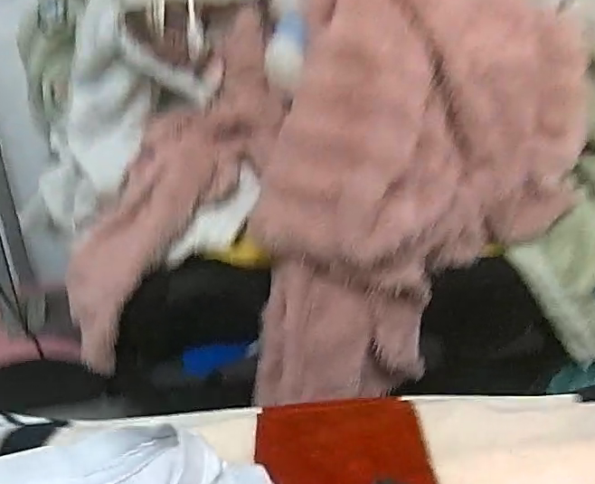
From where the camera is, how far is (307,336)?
2.670 ft

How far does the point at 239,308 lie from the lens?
83.2 centimetres

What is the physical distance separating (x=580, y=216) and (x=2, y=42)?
1039mm

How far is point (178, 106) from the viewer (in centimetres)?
88.1

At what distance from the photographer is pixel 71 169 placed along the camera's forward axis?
931 mm

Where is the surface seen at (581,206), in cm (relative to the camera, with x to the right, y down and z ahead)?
(41.8, -6.0, 92.2)

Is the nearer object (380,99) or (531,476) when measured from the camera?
(531,476)

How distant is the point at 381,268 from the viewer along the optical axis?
79.1cm

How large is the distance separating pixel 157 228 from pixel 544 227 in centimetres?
53.0

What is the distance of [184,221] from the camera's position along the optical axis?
86.9 cm

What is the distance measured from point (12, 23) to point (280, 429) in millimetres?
1083

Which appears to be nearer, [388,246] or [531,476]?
[531,476]

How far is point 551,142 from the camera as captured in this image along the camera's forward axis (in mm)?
871

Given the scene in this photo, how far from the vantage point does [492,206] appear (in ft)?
2.862

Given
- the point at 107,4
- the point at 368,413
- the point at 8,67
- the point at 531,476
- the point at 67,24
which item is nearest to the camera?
the point at 531,476

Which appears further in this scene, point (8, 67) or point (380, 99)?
point (8, 67)

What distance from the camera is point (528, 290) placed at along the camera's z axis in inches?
35.83

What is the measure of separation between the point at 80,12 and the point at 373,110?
509 millimetres

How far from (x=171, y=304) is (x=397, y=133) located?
344 millimetres

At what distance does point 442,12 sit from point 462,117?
131mm

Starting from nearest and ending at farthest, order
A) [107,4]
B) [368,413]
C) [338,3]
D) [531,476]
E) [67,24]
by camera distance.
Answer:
[531,476] < [368,413] < [338,3] < [107,4] < [67,24]

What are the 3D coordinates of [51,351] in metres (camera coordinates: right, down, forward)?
(-0.439, 0.194, 1.140)

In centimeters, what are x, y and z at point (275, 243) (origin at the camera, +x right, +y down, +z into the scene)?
(-2.6, 0.2, 79.7)
